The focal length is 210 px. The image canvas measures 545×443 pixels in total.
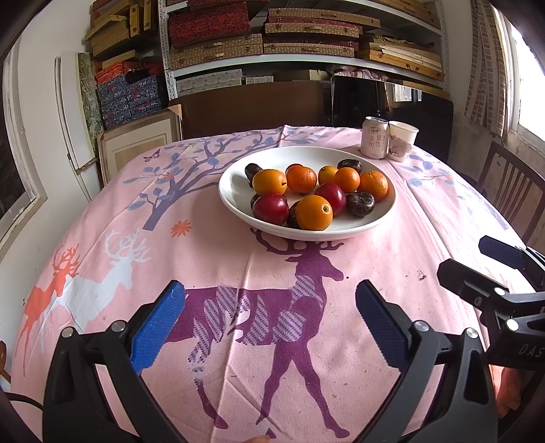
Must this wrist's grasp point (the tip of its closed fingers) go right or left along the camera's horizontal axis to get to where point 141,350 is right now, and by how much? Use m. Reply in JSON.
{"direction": "left", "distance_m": 0.046}

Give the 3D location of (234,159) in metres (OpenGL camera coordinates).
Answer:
(-0.077, 0.142, -0.442)

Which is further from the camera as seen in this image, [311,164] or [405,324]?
[311,164]

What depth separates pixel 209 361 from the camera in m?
0.14

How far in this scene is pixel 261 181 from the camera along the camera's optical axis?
233 mm

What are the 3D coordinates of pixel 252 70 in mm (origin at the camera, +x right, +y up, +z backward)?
(-104, 957, -1048)

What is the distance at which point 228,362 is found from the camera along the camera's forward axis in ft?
0.45

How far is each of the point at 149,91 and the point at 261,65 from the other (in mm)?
727

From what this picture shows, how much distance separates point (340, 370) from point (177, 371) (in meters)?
0.13

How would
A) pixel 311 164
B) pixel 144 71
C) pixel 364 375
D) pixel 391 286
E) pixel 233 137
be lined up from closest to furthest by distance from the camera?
1. pixel 364 375
2. pixel 391 286
3. pixel 311 164
4. pixel 233 137
5. pixel 144 71

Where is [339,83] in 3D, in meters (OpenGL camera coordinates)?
(0.371, 0.745, -0.887)

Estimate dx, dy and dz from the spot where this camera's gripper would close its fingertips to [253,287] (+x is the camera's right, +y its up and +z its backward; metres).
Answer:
(-0.015, -0.025, -0.064)

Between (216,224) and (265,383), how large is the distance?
0.657 ft

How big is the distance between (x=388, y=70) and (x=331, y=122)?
22.21 inches

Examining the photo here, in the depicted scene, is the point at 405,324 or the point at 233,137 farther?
the point at 233,137

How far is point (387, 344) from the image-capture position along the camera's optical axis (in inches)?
2.61

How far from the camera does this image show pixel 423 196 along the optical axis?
0.941 ft

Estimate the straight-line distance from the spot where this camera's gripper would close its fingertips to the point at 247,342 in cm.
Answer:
6.8

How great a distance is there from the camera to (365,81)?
0.86 m

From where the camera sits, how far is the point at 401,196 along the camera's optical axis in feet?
0.97

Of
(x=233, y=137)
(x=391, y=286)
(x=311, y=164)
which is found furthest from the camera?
(x=233, y=137)

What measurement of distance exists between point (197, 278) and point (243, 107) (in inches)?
42.89

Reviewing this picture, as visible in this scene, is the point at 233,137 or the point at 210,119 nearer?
the point at 233,137

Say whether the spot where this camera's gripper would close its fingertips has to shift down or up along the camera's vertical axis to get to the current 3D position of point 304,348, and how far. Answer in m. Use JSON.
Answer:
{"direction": "down", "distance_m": 0.064}

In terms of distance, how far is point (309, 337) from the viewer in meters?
0.15

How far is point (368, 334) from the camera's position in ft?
0.48

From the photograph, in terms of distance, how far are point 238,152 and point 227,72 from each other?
85.9 centimetres
